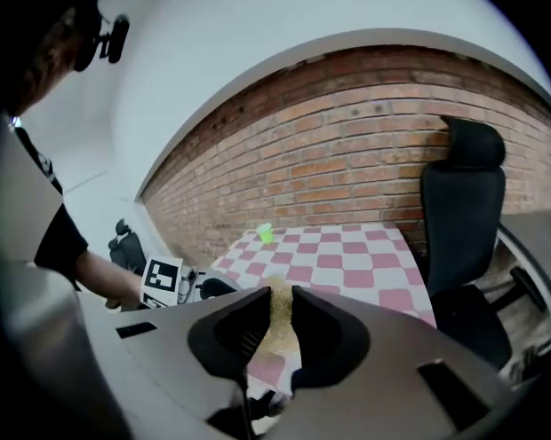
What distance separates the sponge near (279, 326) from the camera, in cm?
10.0 cm.
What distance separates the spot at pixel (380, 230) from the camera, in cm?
46.0 cm.
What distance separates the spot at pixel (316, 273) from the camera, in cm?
40.2 cm.
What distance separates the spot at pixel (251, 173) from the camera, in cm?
66.9 cm.
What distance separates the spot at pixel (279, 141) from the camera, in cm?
53.1 cm.
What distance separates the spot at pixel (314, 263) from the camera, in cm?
44.7 cm.
